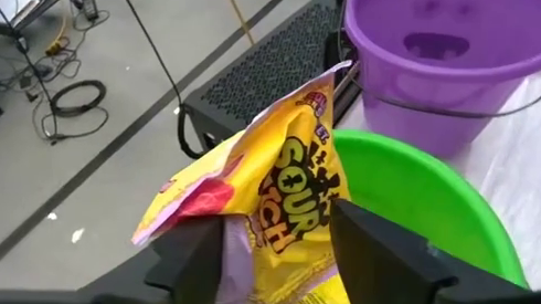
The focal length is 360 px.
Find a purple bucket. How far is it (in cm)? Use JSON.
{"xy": [459, 24], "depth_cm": 35.9}
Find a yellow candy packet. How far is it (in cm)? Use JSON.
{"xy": [268, 177], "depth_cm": 10.3}
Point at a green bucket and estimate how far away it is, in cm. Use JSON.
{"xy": [406, 187], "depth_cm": 22.3}
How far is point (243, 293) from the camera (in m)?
0.102
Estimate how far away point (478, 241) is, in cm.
18.2
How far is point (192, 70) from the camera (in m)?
2.013
